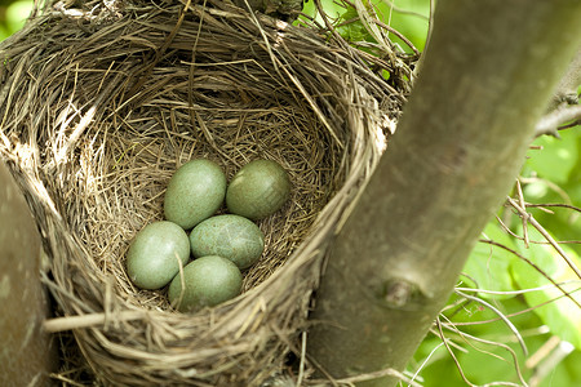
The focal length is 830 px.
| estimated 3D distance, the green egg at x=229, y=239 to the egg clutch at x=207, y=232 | 1.1 centimetres. |
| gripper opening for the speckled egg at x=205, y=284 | 1.7 centimetres. |
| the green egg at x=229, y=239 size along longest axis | 2.9 centimetres. |
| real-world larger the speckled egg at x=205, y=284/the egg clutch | The egg clutch. |
